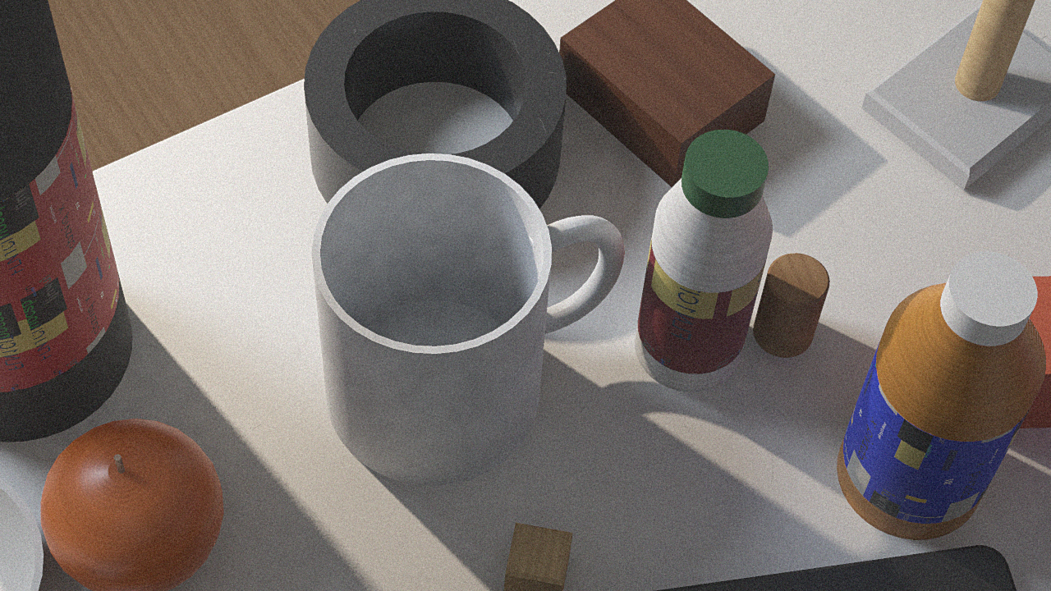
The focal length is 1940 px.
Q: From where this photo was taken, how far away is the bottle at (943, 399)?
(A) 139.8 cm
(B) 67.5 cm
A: (B)
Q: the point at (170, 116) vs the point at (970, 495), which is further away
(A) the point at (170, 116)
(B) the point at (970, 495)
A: (A)
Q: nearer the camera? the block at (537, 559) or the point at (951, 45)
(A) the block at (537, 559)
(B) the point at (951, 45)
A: (A)
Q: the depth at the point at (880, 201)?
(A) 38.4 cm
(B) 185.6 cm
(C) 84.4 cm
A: (C)
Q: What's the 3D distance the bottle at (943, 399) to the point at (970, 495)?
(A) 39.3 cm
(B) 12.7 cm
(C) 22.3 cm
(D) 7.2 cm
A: (D)
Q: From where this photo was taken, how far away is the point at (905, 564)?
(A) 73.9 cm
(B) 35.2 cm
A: (A)
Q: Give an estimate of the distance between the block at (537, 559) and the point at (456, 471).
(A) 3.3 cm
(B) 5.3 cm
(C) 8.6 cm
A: (B)
